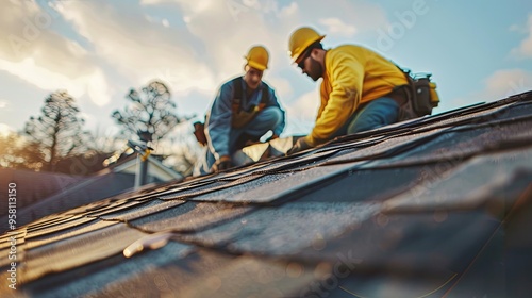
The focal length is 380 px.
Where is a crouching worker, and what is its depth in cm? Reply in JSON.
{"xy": [350, 88], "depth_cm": 226.8}
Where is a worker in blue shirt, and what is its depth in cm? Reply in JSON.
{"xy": [242, 113], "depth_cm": 349.7}
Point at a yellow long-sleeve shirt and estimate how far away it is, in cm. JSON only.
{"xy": [351, 86], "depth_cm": 226.7}
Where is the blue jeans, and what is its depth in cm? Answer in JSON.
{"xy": [248, 131], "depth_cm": 363.2}
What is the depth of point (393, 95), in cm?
250.0
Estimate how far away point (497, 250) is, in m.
0.766
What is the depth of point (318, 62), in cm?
274.8
